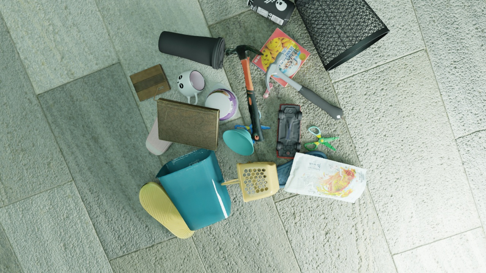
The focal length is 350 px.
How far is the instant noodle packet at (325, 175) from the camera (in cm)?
119.2
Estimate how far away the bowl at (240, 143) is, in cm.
120.7
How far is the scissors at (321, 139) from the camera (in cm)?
122.6
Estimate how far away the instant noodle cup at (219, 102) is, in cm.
117.0
